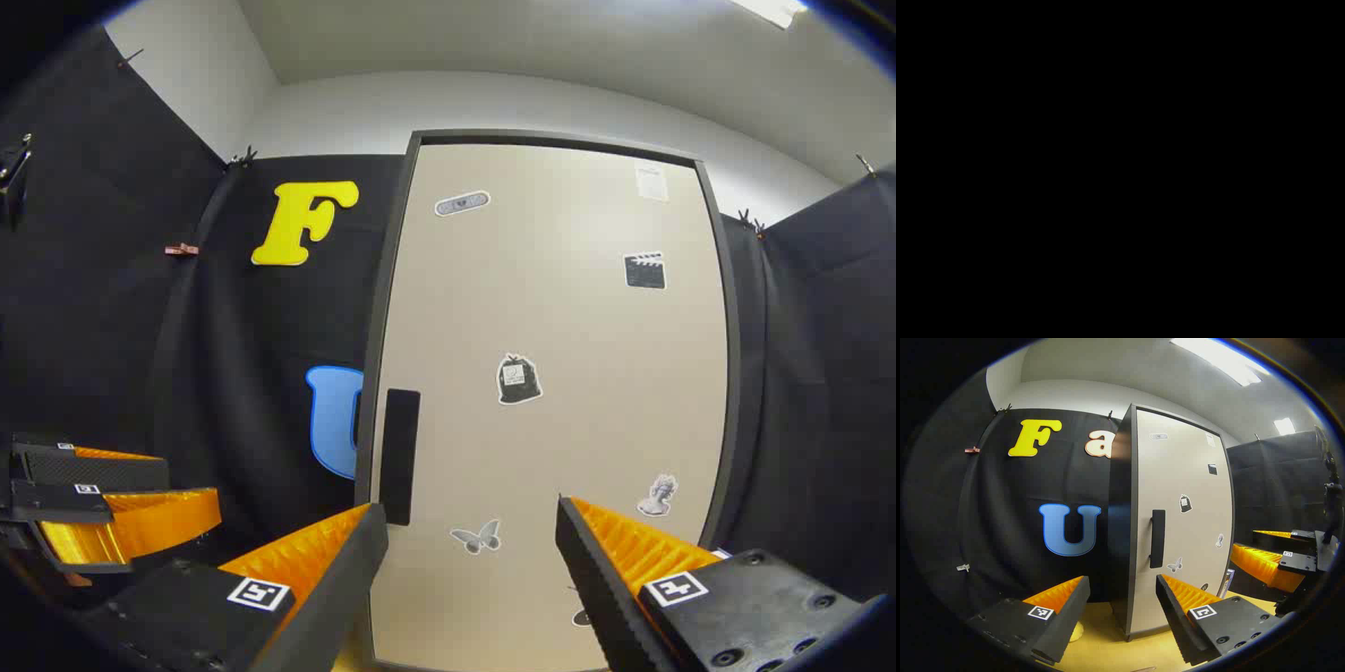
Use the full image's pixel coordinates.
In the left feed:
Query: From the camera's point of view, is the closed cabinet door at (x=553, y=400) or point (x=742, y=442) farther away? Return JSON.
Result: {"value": "point (x=742, y=442)"}
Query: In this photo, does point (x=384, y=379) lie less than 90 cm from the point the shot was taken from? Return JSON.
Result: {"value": true}
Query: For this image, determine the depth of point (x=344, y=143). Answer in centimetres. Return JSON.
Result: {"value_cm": 114.6}
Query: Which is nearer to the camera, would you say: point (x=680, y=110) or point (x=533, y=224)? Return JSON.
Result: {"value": "point (x=533, y=224)"}
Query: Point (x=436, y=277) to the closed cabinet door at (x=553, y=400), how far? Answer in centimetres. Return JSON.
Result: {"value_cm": 17.8}
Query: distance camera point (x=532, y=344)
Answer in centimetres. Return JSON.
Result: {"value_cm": 32.7}
